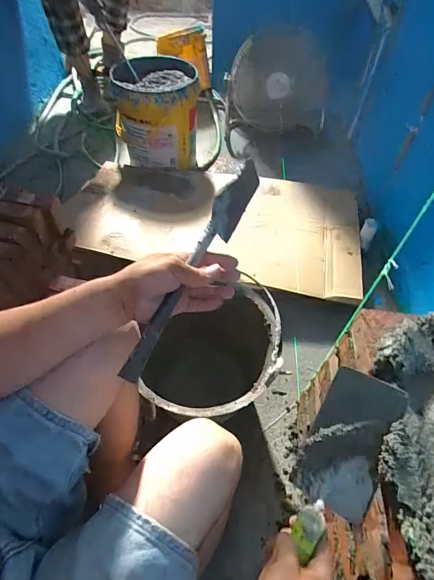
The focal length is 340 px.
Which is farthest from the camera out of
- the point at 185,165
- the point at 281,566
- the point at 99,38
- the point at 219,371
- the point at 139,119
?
the point at 99,38

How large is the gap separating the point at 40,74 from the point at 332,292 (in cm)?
169.5

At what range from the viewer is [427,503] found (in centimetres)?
37.2

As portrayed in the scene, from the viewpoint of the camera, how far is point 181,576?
1.276 feet

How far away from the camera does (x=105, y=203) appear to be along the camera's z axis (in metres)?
1.123

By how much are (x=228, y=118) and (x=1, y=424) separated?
1661mm

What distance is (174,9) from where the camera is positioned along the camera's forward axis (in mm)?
2202

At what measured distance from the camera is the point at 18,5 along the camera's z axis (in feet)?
4.582

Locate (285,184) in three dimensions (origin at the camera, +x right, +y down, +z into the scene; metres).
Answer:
(0.251, -0.384, 1.253)

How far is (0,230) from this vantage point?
0.751 meters

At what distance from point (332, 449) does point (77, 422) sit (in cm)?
32.3

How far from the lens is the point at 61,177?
4.714 ft

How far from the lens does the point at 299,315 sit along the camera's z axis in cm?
96.8

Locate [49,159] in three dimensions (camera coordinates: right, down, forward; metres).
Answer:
(-0.713, -0.552, 1.461)

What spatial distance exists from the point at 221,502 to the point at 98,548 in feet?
0.500

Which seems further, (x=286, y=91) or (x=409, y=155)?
(x=286, y=91)

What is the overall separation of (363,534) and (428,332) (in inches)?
11.28

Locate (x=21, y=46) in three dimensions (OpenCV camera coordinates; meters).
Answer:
(-0.843, -1.048, 1.482)

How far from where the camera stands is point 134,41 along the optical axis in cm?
200.8

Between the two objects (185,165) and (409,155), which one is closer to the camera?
(409,155)

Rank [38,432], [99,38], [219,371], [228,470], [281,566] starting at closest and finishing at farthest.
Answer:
[281,566]
[38,432]
[228,470]
[219,371]
[99,38]

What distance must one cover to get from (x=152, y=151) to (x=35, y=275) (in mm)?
716

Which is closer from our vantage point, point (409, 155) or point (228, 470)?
point (228, 470)
